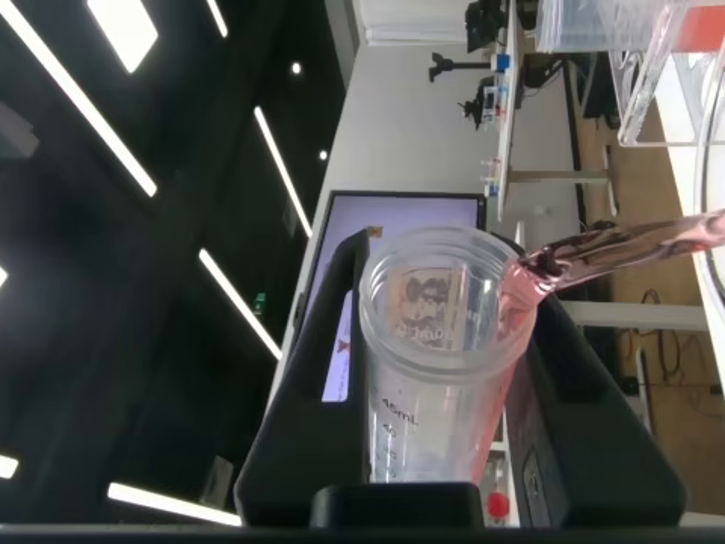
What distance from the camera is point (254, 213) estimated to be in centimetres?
534.7

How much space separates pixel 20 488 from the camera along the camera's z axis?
3.297 m

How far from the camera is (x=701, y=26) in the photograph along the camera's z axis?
214 mm

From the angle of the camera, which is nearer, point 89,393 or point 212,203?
point 89,393

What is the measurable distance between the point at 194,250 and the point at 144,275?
594mm

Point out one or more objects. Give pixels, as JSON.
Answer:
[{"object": "tube", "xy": [432, 363]}]

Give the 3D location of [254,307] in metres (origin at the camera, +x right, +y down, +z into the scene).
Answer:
(-1.184, 0.392, 5.469)

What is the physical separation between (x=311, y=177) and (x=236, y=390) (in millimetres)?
2689

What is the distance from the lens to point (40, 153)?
3.340 meters

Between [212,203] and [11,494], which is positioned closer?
[11,494]

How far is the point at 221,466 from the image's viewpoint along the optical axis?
503.7 centimetres

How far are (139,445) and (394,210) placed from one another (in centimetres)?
286.3

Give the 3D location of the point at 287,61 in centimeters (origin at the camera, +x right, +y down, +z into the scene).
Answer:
(-87.1, -247.9, 576.4)

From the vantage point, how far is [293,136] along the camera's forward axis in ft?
19.334

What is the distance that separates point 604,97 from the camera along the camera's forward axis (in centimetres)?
262.5

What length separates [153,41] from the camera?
4065mm

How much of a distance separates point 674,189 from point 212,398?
4.330 meters

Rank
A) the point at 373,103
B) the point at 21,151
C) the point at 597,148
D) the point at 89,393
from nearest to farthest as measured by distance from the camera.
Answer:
1. the point at 21,151
2. the point at 597,148
3. the point at 89,393
4. the point at 373,103
